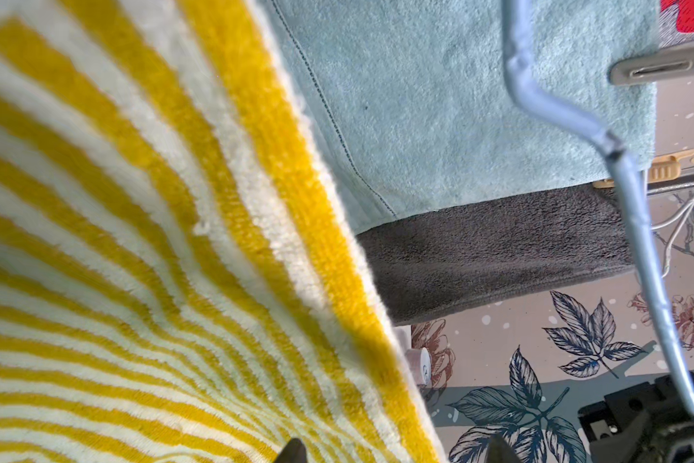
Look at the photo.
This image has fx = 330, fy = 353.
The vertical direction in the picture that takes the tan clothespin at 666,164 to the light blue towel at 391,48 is up.
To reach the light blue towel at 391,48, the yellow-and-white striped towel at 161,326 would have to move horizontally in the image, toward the right.
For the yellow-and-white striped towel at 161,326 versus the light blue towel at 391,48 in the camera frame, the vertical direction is down.
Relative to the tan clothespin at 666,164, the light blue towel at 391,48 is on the left in the image.
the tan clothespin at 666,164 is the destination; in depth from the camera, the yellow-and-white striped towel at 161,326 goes farther
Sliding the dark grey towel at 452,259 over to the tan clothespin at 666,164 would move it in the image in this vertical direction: up.
